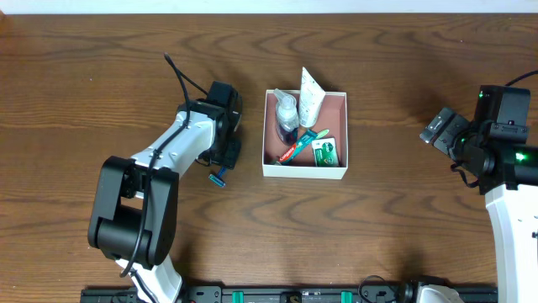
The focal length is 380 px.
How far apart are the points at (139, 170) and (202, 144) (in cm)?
14.5
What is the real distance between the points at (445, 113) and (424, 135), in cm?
5.2
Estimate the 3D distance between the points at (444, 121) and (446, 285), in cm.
29.4
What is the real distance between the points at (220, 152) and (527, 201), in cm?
54.0
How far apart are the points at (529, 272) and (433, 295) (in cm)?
25.5
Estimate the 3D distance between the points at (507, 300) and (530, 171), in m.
0.152
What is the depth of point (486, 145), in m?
0.499
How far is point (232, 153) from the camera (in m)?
0.832
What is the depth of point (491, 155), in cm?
47.5
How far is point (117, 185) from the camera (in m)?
0.474
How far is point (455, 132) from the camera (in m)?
0.638
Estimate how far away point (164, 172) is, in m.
0.484
